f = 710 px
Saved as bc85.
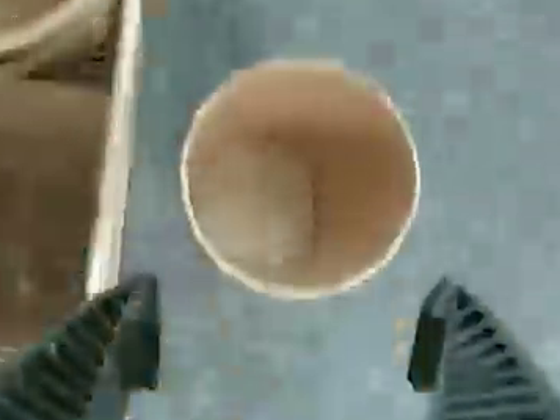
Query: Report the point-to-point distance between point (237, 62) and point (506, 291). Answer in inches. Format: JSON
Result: {"result_in": 6.3}
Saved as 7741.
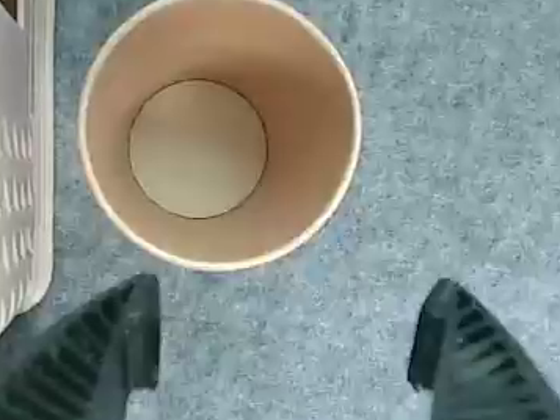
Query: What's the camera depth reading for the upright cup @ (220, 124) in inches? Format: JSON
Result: {"result_in": 10.8}
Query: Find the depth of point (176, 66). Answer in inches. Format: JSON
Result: {"result_in": 9.7}
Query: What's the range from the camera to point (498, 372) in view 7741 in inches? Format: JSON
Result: {"result_in": 4.2}
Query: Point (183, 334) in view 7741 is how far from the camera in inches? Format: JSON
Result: {"result_in": 11.2}
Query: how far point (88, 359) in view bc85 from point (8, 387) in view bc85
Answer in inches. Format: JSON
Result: {"result_in": 0.5}
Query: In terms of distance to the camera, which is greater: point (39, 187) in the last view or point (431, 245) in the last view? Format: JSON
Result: {"result": "point (431, 245) in the last view"}
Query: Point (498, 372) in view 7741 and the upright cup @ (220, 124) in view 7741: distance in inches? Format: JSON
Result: {"result_in": 7.3}
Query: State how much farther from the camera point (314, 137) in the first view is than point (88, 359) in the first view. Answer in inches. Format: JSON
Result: {"result_in": 7.2}
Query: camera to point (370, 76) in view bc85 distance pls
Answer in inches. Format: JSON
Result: {"result_in": 13.2}
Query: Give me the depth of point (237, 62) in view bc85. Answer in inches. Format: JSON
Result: {"result_in": 12.8}
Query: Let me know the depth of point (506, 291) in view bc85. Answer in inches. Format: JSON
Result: {"result_in": 13.4}
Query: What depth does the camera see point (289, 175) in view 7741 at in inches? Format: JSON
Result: {"result_in": 9.6}
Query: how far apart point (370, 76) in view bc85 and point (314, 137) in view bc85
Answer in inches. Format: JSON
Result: {"result_in": 2.6}
